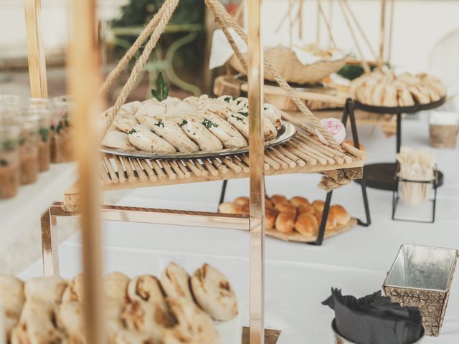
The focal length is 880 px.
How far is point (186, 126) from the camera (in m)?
1.666
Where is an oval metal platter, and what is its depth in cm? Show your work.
Position in the image: (275, 141)
Endpoints: (100, 151), (294, 135)
Size in the image = √((294 - 100)² + (151 - 135)²) = 195 px
Physical size ≈ 37.6 cm
Depth = focal length × physical size / size in the image = 880 × 37.6 / 195 = 169.7 cm
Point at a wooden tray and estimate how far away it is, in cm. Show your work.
Position in the image: (311, 237)
Endpoints: (266, 234), (356, 224)
Size in the image = √((356 - 266)² + (234 - 224)²) = 91 px
Physical size ≈ 22.0 cm
Depth = focal length × physical size / size in the image = 880 × 22.0 / 91 = 212.7 cm
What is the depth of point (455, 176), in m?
2.614
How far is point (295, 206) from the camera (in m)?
2.223
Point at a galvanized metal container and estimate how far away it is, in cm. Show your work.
Position in the image: (422, 282)
Endpoints: (417, 245), (430, 335)
Size in the image = √((430 - 417)² + (335 - 245)²) = 91 px
Physical size ≈ 18.5 cm
Depth = focal length × physical size / size in the image = 880 × 18.5 / 91 = 178.9 cm
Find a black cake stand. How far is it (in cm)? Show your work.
Position in the image: (389, 169)
Endpoints: (378, 188), (405, 106)
Size in the image = √((405 - 378)² + (188 - 106)²) = 86 px
Physical size ≈ 25.2 cm
Depth = focal length × physical size / size in the image = 880 × 25.2 / 86 = 257.9 cm
